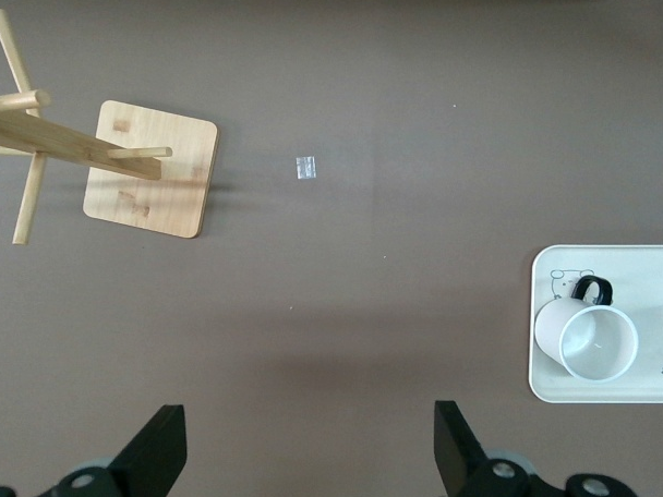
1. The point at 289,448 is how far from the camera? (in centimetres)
59.5 cm
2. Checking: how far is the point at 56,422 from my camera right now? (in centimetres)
60.2 cm
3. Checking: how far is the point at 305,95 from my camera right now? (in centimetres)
57.1 cm
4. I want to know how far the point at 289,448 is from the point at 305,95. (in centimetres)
49.1 cm
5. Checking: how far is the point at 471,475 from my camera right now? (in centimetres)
10.5 cm
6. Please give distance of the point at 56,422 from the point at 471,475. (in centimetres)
68.4 cm
